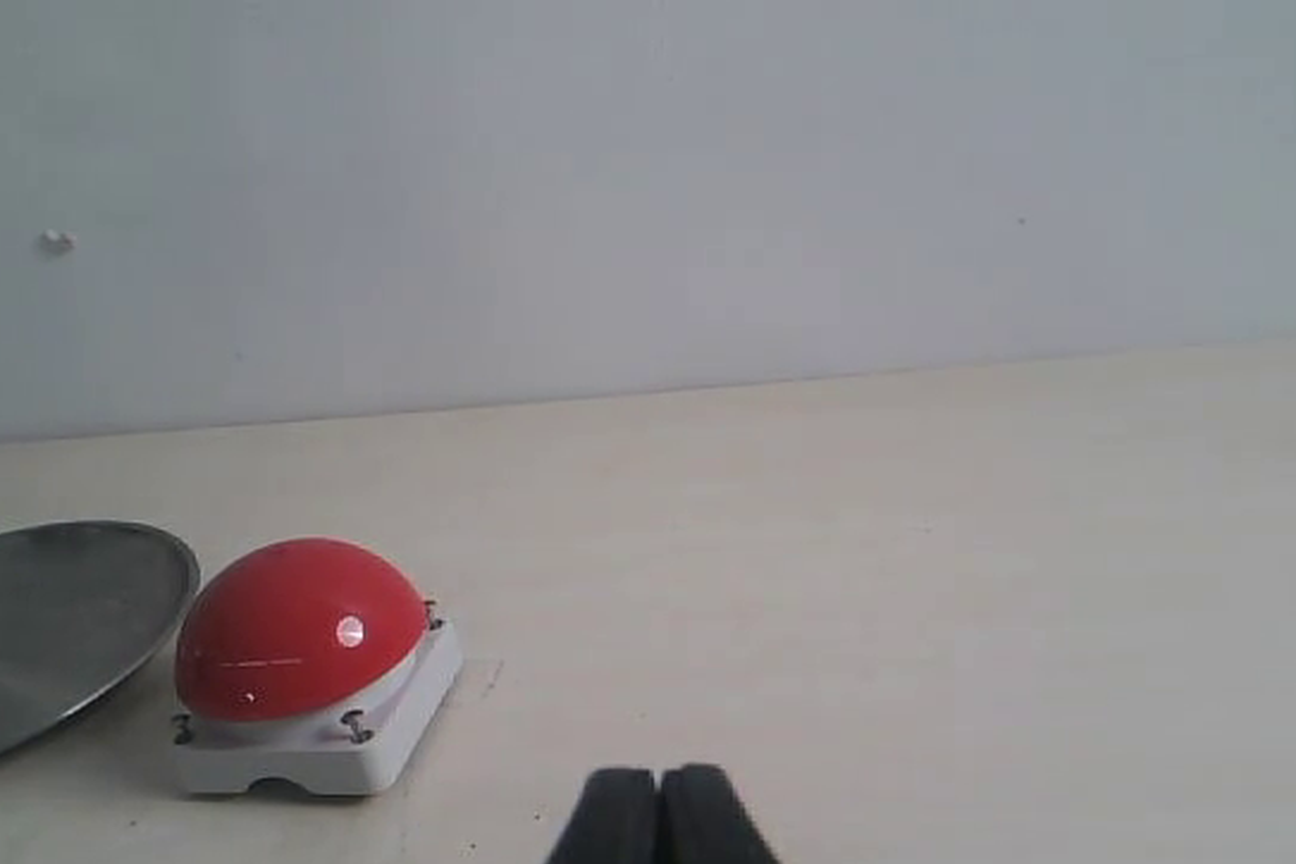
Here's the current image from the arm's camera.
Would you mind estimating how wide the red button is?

roughly 10.3 centimetres

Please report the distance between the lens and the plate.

roughly 55.8 centimetres

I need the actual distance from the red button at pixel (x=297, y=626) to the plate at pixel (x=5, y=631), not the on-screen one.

roughly 23.0 centimetres

